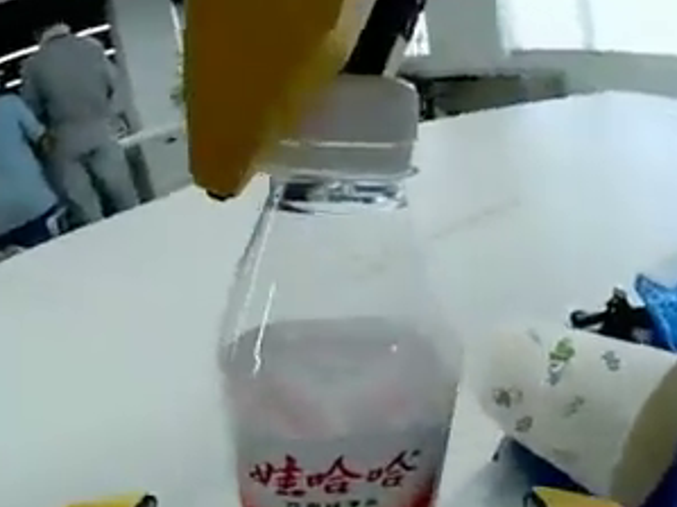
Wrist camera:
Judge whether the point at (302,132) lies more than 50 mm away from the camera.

Yes

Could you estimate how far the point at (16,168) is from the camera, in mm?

About 1950 mm

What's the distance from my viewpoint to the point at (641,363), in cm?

About 14.0 cm

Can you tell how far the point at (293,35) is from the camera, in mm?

About 64 mm

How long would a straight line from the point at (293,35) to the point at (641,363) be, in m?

About 0.151 m

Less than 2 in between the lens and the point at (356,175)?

No

